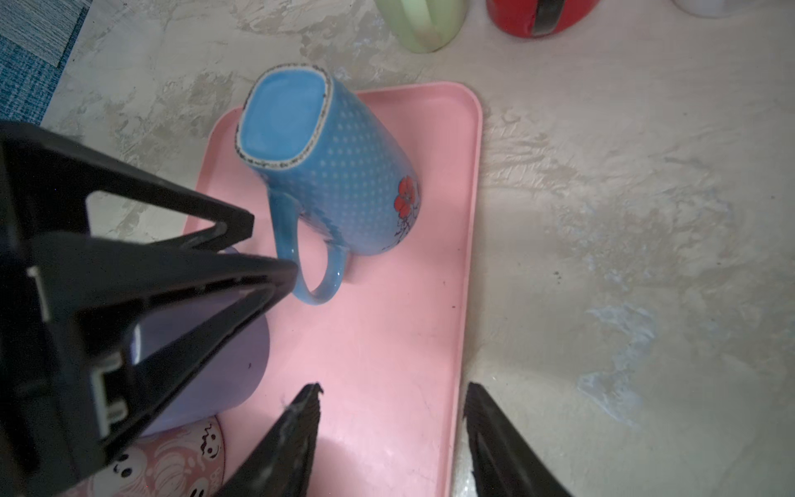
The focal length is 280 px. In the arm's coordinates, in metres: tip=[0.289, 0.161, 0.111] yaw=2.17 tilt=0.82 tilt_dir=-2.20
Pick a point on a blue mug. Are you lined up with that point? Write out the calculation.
Blue mug: at (332, 164)
Spot straight below the gripper: (438, 370)
Offset right in the picture ~ -0.027 m
Offset up in the picture ~ 0.090 m
Picture right, in the arm's axes = (cos(yaw), sin(yaw)) = (cos(2.17), sin(2.17)) = (-0.564, 0.826)
Picture up, in the arm's axes = (-sin(yaw), cos(yaw)) = (-0.826, -0.564)
Move = offset right * picture right + offset up * picture up = -0.027 * (-0.564, 0.826) + 0.090 * (-0.826, -0.564) = (-0.059, -0.073) m
New position = tip + move = (0.289, 0.161) + (-0.059, -0.073) = (0.230, 0.088) m
Distance to move = sqrt((-0.059)**2 + (-0.073)**2) = 0.094 m
Lined up (within 0.02 m)? 0.094 >= 0.02, so no
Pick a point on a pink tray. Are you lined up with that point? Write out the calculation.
Pink tray: at (377, 344)
Spot straight below the gripper: (438, 370)
Offset right in the picture ~ -0.042 m
Offset up in the picture ~ 0.014 m
Picture right, in the arm's axes = (cos(yaw), sin(yaw)) = (cos(2.17), sin(2.17)) = (-0.564, 0.826)
Picture up, in the arm's axes = (-sin(yaw), cos(yaw)) = (-0.826, -0.564)
Move = offset right * picture right + offset up * picture up = -0.042 * (-0.564, 0.826) + 0.014 * (-0.826, -0.564) = (0.012, -0.043) m
New position = tip + move = (0.289, 0.161) + (0.012, -0.043) = (0.301, 0.118) m
Distance to move = sqrt(0.012**2 + (-0.043)**2) = 0.045 m
Lined up (within 0.02 m)? 0.045 >= 0.02, so no
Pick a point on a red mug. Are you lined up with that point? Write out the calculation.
Red mug: at (523, 18)
Spot straight below the gripper: (438, 370)
Offset right in the picture ~ 0.075 m
Offset up in the picture ~ 0.220 m
Picture right, in the arm's axes = (cos(yaw), sin(yaw)) = (cos(2.17), sin(2.17)) = (-0.564, 0.826)
Picture up, in the arm's axes = (-sin(yaw), cos(yaw)) = (-0.826, -0.564)
Move = offset right * picture right + offset up * picture up = 0.075 * (-0.564, 0.826) + 0.220 * (-0.826, -0.564) = (-0.224, -0.062) m
New position = tip + move = (0.289, 0.161) + (-0.224, -0.062) = (0.065, 0.099) m
Distance to move = sqrt((-0.224)**2 + (-0.062)**2) = 0.232 m
Lined up (within 0.02 m)? 0.232 >= 0.02, so no
